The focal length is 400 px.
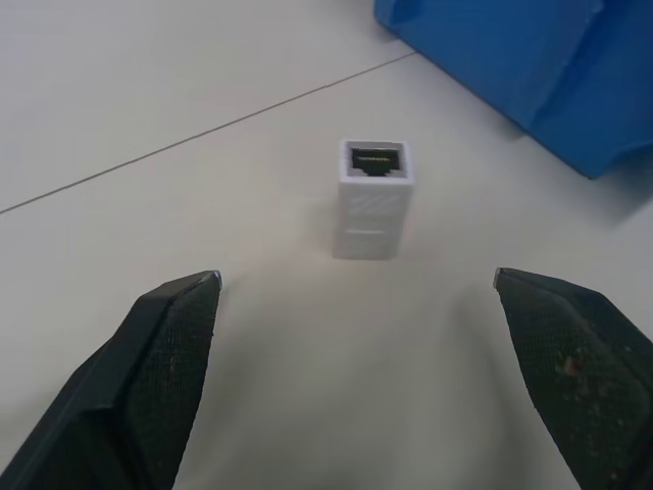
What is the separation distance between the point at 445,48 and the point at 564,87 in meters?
0.061

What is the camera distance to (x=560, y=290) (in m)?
0.076

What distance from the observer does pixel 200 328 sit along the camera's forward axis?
0.086 meters

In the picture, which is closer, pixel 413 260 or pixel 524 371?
pixel 524 371

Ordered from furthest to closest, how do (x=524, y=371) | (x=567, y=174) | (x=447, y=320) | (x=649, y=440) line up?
1. (x=567, y=174)
2. (x=447, y=320)
3. (x=524, y=371)
4. (x=649, y=440)

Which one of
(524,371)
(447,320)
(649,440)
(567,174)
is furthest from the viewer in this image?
(567,174)

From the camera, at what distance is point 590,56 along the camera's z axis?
12.6 centimetres

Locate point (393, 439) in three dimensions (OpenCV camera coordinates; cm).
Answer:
(1.7, 4.8, 10.0)

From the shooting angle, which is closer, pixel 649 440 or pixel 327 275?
pixel 649 440

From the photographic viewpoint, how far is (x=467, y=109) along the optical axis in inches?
7.43

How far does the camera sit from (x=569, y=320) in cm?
7.0

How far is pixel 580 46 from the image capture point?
0.416 ft

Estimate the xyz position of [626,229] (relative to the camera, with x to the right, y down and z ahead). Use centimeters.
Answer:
(11.3, -0.7, 14.9)

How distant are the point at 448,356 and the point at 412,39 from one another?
15.7cm

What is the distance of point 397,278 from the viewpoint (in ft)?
0.429

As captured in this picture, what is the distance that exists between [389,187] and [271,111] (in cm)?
9.6

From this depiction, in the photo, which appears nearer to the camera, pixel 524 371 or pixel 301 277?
pixel 524 371

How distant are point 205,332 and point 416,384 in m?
0.057

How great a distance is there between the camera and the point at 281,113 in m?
0.181

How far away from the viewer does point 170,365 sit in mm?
69

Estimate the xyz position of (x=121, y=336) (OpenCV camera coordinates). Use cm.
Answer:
(-3.4, 1.5, 6.6)
